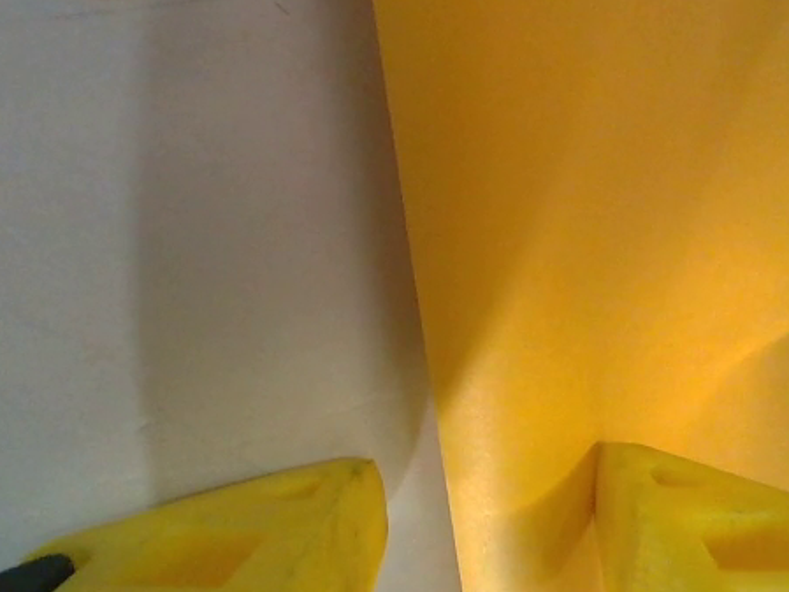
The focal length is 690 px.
(1) Operator question: is the paper located at (638, 118) on the right of the gripper? True or false?
Solution: True.
(2) how far ahead along the gripper direction is the paper located at (638, 118)
Answer in centimetres. Leave out the unit.
Solution: 2.0
(3) wrist view, how much up or down to line the jaws with the paper located at (638, 118)? Answer in centimetres.
Solution: up: 4.5
